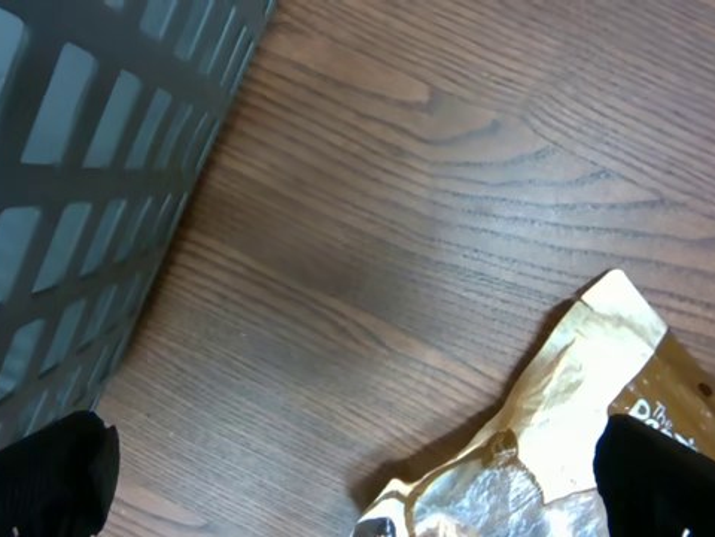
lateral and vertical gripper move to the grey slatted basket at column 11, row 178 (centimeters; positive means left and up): [6.5, 4.7]
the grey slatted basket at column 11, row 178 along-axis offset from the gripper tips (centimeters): 2.3
